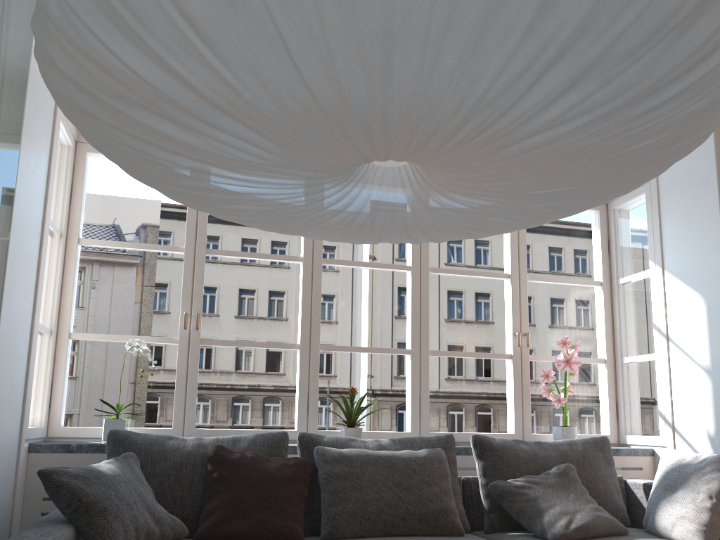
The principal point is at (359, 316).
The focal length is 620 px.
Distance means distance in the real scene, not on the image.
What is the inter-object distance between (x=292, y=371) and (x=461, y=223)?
187 feet

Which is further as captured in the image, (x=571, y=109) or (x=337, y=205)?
(x=337, y=205)

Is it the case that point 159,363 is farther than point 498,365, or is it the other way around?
point 159,363

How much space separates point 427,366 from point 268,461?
4.48 ft

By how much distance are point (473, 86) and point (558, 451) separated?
2683 mm

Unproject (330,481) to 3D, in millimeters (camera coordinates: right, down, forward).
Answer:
(-134, 739, 2781)

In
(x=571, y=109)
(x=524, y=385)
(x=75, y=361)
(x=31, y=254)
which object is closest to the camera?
(x=571, y=109)

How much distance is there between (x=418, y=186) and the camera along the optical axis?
1475 mm

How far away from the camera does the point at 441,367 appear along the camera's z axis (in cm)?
5346

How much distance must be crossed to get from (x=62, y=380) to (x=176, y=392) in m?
0.59

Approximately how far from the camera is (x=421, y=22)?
2.85ft

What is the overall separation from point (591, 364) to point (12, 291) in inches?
2043

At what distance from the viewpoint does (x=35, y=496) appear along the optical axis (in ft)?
9.57

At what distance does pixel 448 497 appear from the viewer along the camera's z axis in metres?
2.87

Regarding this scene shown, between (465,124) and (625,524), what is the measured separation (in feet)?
9.19

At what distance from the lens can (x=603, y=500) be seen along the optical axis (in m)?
3.16

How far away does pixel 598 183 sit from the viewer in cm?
137

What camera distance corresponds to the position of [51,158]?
3.00 metres

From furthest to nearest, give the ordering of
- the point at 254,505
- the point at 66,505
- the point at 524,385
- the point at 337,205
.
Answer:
the point at 524,385, the point at 254,505, the point at 66,505, the point at 337,205

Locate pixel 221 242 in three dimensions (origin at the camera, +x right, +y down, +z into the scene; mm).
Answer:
(-13277, -7162, 59750)

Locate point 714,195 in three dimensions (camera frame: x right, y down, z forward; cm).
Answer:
(196, -67, 344)

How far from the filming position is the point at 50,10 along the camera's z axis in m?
1.01
